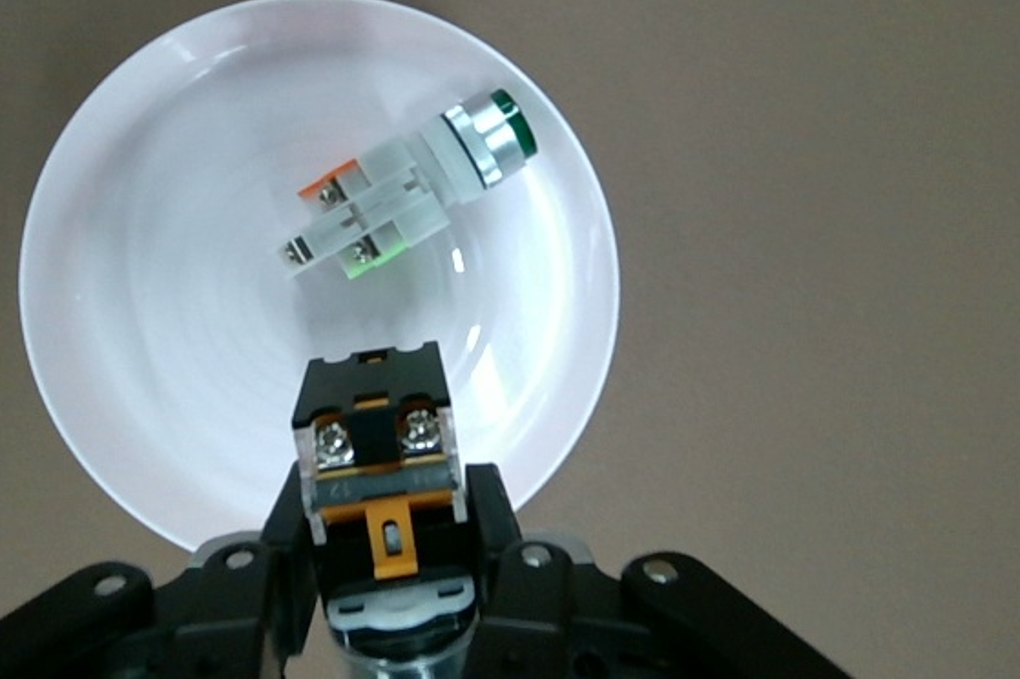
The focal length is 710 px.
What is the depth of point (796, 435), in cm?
25.3
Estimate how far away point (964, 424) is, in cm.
25.7
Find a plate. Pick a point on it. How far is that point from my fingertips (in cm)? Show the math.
Where the fingertips would meet: pixel (397, 501), depth: about 16.4 cm
Plate: pixel (170, 327), depth: about 23.2 cm
Ahead = object depth - fingertip depth = 23.2 - 16.4 = 6.8 cm
Right of the fingertips: about -7.9 cm
Down from the fingertips: about -3.2 cm
Distance = sqrt(ahead^2 + right^2 + down^2) = sqrt(6.8^2 + (-7.9)^2 + (-3.2)^2) = 10.9 cm
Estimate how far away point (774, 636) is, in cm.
9.5
